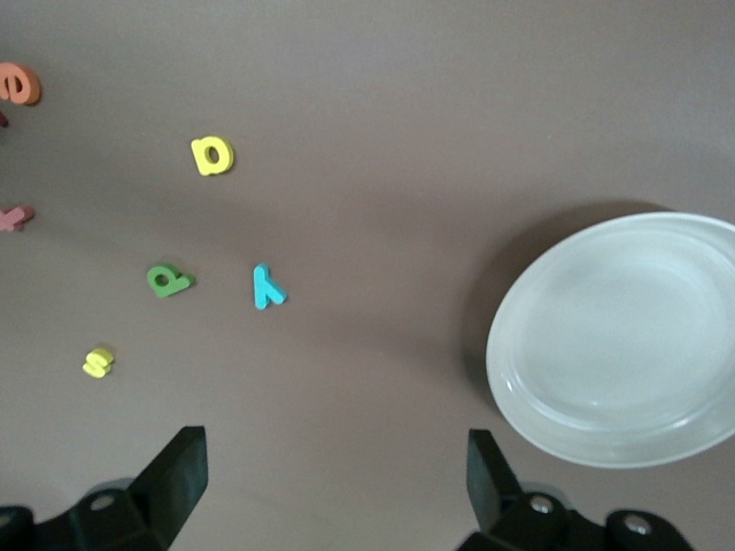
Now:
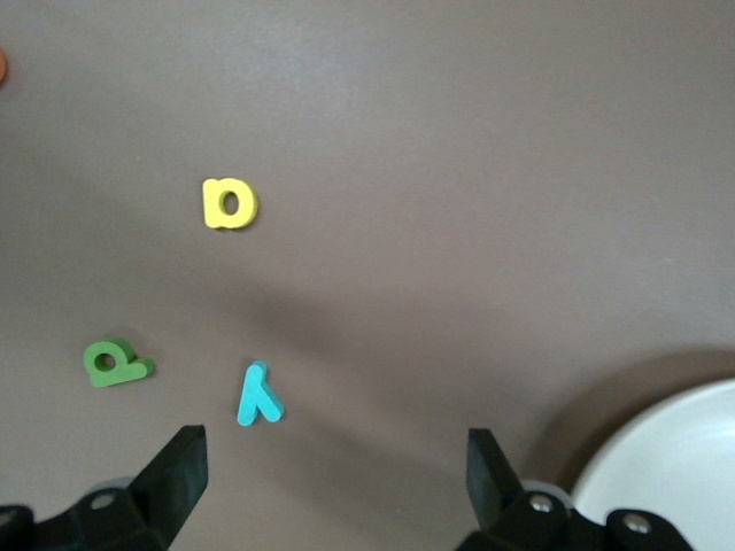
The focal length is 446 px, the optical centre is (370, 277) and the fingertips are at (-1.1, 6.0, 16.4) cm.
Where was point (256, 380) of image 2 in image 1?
[261, 277]
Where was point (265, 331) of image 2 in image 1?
[260, 241]
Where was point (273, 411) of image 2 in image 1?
[278, 297]
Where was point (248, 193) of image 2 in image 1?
[223, 145]
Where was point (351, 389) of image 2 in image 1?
[330, 272]
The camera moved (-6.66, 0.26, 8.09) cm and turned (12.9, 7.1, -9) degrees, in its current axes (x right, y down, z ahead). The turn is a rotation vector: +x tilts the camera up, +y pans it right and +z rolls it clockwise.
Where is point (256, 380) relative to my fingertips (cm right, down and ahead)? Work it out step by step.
Match in image 1: (261, 277)
Lens distortion: small
With the camera's turn undone = (261, 277) rotated by (-12.9, -7.1, 9) degrees = (190, 358)
Disparity in x = 190 - 256 = -66 px
Pixels from centre = 190 - 370 = -180 px
Depth = (focal length · move right - pixels from centre · move ahead) / disparity = (446 · (-6.66) - (-180) · 8.09) / (-66) = (-2970.36 - (-1456.2)) / (-66) = -1514.16 / (-66) = 22.9 cm
Right of the camera = (x - centre x) · depth / focal length = (256 - 370) · 22.9 / 446 = -5.9 cm
Down from the camera = (y - centre y) · depth / focal length = (380 - 277) · 22.9 / 446 = 5.3 cm
Offset = (right, down, depth) - fingertips = (-5.9, 5.3, 22.9) - (-1.1, 6.0, 16.4) = (-4.8, -0.7, 6.5) cm
Would closing now pinch that exact spot? no
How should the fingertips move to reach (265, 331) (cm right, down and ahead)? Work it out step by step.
Match in image 1: (260, 241)
Lens distortion: small
With the camera's turn undone = (260, 241) rotated by (-12.9, -7.1, 9) degrees = (198, 320)
Disparity in x = 198 - 265 = -67 px
Pixels from centre = 198 - 370 = -172 px
Depth = (focal length · move right - pixels from centre · move ahead) / disparity = (446 · (-6.66) - (-172) · 8.09) / (-67) = (-2970.36 - (-1391.48)) / (-67) = -1578.88 / (-67) = 23.6 cm
Right of the camera = (x - centre x) · depth / focal length = (265 - 370) · 23.6 / 446 = -5.6 cm
Down from the camera = (y - centre y) · depth / focal length = (331 - 277) · 23.6 / 446 = 2.9 cm
Offset = (right, down, depth) - fingertips = (-5.6, 2.9, 23.6) - (-1.1, 6.0, 16.4) = (-4.5, -3.1, 7.2) cm
Would closing now pinch that exact spot? no
